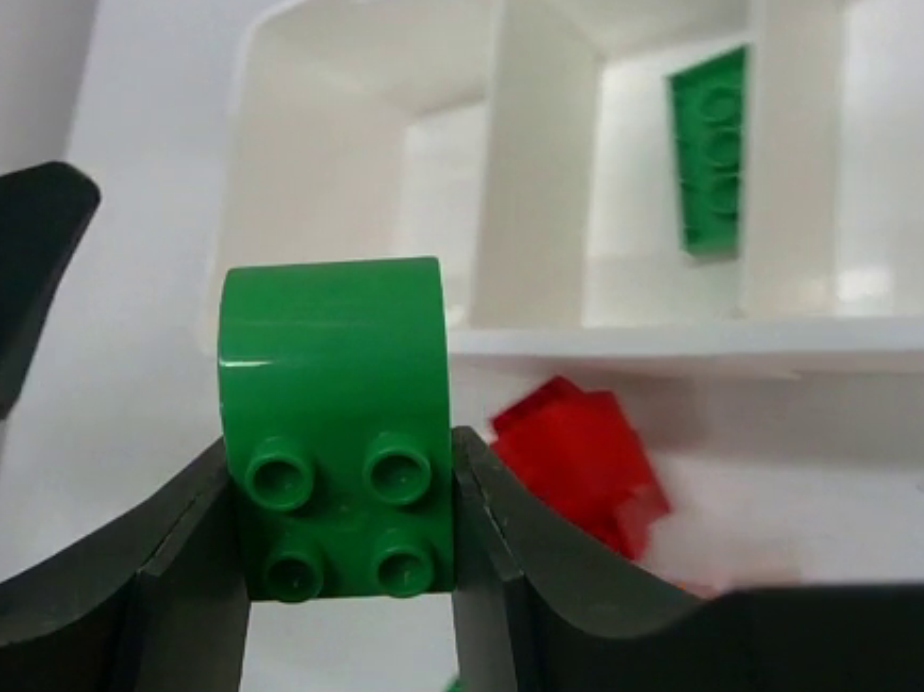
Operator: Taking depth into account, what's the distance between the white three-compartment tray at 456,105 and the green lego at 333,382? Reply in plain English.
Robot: The distance of the white three-compartment tray at 456,105 from the green lego at 333,382 is about 289 mm.
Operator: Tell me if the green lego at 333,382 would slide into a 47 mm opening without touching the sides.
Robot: yes
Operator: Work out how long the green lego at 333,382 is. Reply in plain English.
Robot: Physically, the green lego at 333,382 is about 48 mm in length.
